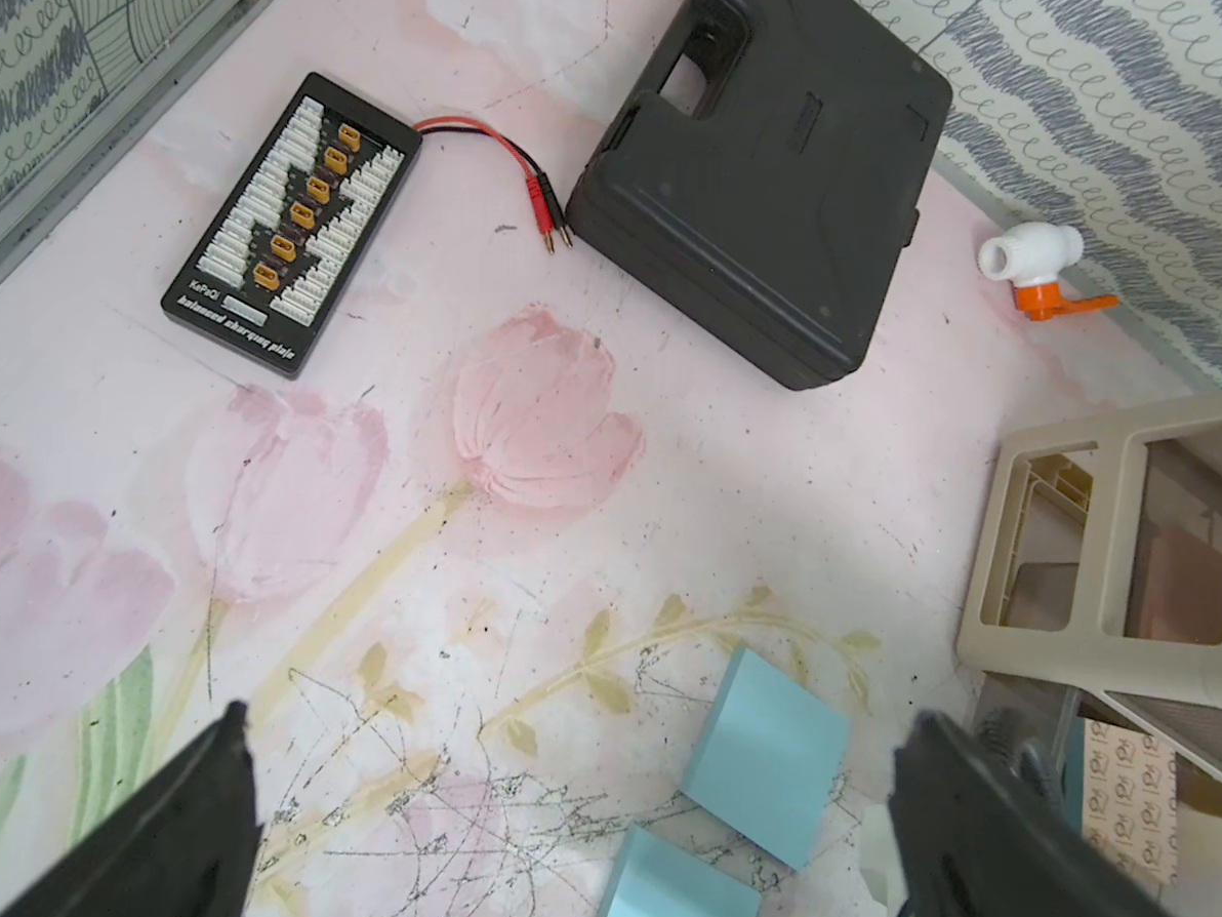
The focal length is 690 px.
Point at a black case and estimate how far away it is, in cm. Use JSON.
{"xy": [751, 209], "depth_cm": 38.5}
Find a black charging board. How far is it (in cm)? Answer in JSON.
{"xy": [259, 282], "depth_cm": 33.7}
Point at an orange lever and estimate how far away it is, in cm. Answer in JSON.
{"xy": [1039, 298], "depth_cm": 51.5}
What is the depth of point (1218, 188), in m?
0.487
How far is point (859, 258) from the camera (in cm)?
40.3
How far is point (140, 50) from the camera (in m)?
0.396
